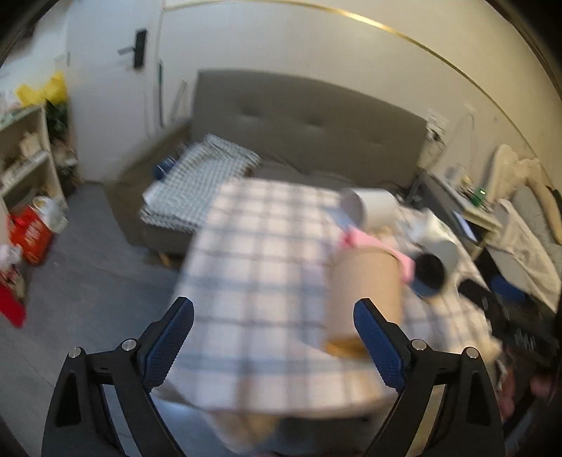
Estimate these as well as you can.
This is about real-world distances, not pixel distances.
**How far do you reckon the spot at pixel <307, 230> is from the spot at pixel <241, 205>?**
4.6 inches

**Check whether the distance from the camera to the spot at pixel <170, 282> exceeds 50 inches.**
No

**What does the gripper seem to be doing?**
reaching toward a tan cylindrical object

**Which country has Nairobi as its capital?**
Kenya

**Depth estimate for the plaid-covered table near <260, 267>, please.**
10.4 inches

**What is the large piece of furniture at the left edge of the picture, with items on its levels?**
a white shelf unit

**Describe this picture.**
A two-fingered black gripper reaches over a checked surface holding a tan cylinder and other items, in a room with a grey padded headboard or sofa back, a white door and cluttered shelves.

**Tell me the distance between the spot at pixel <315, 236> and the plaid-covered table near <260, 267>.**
4.3 inches

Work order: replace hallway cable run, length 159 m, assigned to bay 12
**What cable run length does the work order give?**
159 m

